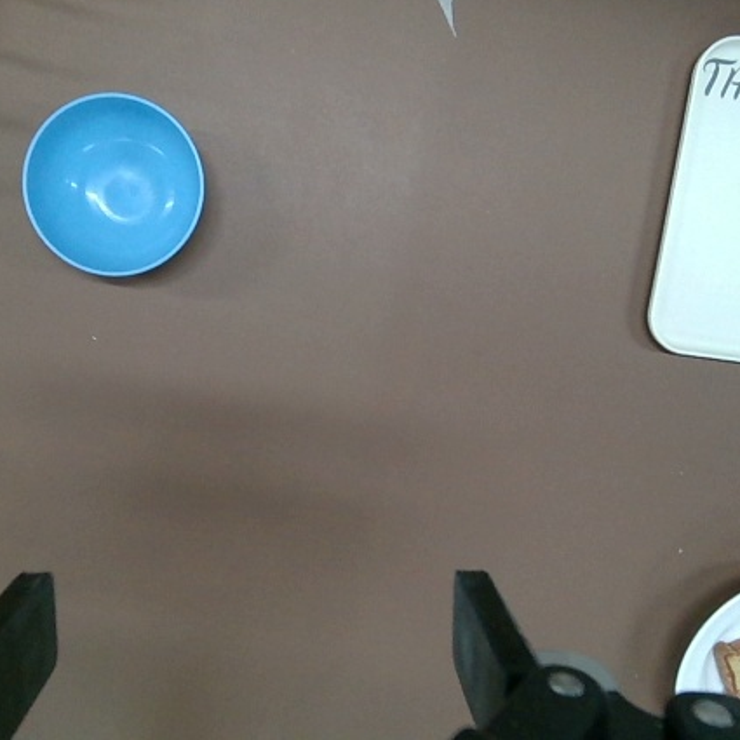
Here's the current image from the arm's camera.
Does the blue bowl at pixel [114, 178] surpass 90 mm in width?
yes
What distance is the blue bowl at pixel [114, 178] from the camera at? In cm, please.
approximately 53.6 cm
